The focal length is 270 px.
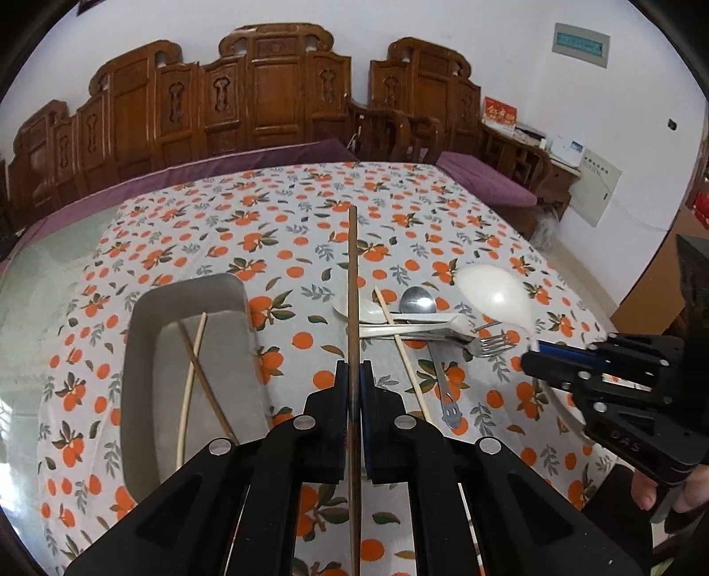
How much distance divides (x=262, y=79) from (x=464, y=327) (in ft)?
4.192

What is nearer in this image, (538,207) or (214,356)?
(214,356)

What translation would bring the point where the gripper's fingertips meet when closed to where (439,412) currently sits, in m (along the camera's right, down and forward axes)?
(0.080, 0.068, 0.099)

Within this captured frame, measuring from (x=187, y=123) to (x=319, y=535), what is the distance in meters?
1.382

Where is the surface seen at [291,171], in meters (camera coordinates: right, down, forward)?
(-0.144, -0.302, 0.570)

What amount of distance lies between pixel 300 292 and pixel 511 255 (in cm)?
37.1

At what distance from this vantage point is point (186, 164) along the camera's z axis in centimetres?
89.9

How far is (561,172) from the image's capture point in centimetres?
110.5

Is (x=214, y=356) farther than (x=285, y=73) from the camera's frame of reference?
No

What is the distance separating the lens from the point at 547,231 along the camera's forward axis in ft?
4.615

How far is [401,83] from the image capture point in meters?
1.038

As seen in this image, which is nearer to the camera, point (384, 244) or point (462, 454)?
point (462, 454)

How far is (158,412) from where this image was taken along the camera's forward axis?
7.49 inches

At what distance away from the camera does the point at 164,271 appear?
31.5cm

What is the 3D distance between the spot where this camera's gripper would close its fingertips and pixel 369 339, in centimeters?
15.1

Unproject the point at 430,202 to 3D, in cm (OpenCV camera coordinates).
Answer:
(15.9, -20.6, 52.5)

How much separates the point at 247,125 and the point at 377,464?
1301 millimetres

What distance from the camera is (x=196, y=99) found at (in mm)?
799

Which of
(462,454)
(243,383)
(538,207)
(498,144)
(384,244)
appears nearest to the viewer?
(462,454)

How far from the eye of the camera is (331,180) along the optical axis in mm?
542

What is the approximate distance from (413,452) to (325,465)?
0.026m

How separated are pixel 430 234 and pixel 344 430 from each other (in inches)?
15.92

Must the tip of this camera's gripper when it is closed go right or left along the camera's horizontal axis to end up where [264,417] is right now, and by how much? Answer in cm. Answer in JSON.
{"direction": "left", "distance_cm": 7.7}

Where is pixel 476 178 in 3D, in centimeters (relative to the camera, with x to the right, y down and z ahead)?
(49.0, -49.4, 93.9)

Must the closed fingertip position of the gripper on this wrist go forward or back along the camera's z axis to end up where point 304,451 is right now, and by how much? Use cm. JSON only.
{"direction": "back", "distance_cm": 5.8}

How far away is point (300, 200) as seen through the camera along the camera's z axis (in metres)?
0.472

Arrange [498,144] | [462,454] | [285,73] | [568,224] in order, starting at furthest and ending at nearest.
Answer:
[568,224] > [498,144] > [285,73] > [462,454]
